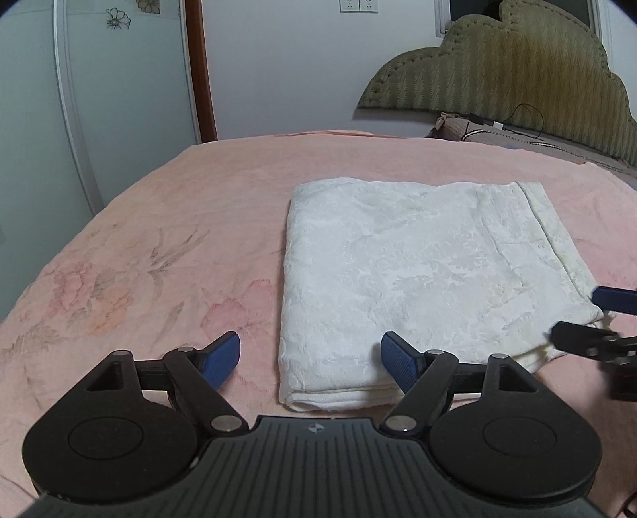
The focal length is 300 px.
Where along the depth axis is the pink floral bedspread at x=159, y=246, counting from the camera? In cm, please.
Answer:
About 28.6 centimetres.
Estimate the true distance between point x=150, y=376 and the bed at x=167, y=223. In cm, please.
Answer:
The distance is about 28.2 centimetres.
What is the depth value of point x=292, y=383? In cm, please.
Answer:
Approximately 14.6 centimetres.
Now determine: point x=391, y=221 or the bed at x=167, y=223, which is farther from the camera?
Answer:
My answer is the bed at x=167, y=223.
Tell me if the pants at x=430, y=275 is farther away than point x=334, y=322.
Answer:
Yep.
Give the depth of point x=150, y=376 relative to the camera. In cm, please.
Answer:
About 8.6 centimetres.
